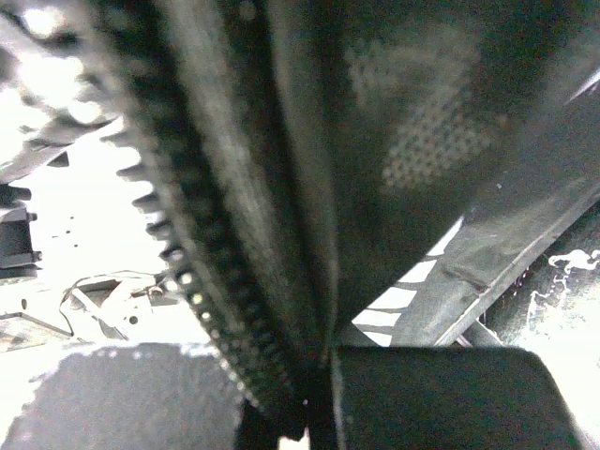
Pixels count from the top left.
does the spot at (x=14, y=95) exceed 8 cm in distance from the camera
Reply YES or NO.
YES
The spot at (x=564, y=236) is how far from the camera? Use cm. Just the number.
18.7
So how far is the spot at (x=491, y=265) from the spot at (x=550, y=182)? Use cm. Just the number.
6.4
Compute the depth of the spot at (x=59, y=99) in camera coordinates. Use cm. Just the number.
15.8
